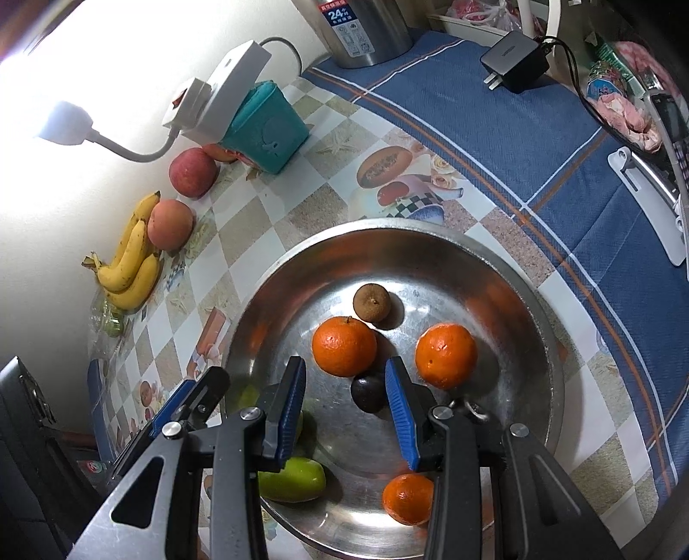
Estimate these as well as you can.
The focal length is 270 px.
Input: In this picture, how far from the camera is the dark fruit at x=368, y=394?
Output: Approximately 150 millimeters.
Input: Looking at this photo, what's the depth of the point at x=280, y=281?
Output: Approximately 190 millimeters.
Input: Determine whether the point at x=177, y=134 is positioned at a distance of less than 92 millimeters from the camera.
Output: No.
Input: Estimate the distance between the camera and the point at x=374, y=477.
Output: Approximately 153 millimeters.
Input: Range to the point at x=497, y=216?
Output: Approximately 155 millimeters.
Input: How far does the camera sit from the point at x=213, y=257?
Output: Approximately 275 millimeters.
